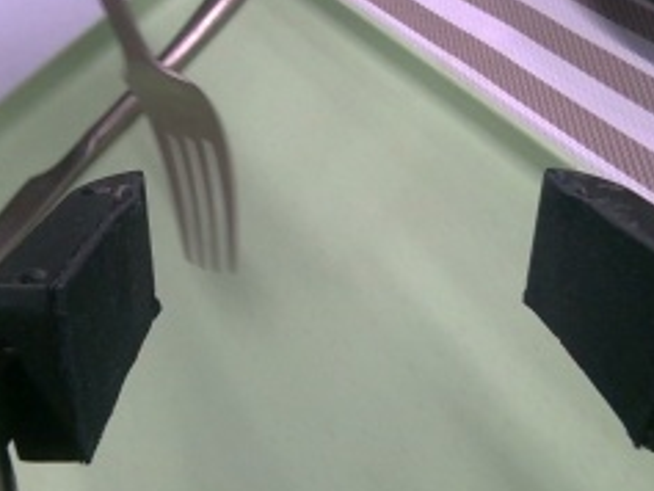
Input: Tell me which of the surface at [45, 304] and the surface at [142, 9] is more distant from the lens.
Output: surface at [142, 9]
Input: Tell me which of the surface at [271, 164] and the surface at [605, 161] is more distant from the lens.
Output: surface at [271, 164]
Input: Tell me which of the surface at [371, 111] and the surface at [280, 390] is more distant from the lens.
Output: surface at [371, 111]
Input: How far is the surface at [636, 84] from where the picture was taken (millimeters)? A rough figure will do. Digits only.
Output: 202
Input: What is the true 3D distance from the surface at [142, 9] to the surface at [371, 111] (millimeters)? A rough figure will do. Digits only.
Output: 136
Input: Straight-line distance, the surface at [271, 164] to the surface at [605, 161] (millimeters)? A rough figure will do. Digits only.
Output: 115
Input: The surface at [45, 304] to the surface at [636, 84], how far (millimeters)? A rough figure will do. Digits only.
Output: 200
